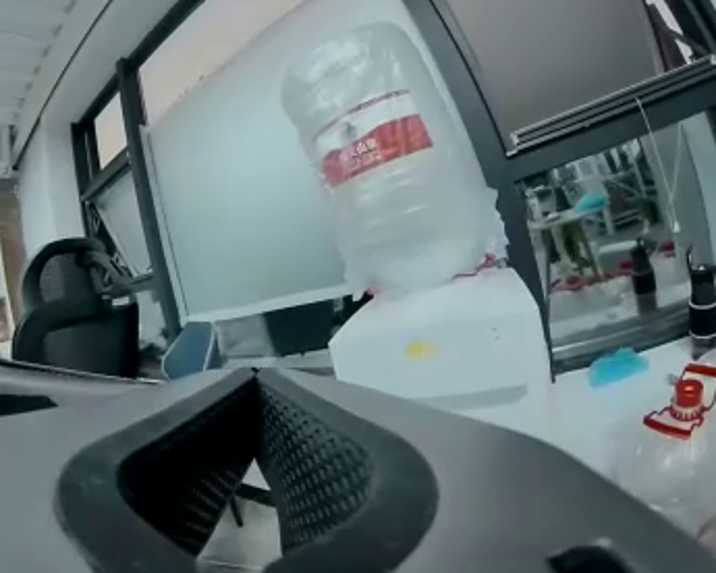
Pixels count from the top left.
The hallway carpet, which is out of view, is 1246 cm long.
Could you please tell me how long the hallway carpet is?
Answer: 1246 cm
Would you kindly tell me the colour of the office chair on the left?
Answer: Black
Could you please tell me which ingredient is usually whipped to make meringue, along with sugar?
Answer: Egg whites
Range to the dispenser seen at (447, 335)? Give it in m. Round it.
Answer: 0.4 metres.
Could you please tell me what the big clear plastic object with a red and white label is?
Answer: A large water bottle
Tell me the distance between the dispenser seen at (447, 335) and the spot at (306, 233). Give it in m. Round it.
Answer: 0.9 metres.
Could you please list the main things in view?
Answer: Water dispenser, bottles, chair, windows, blinds, gripper
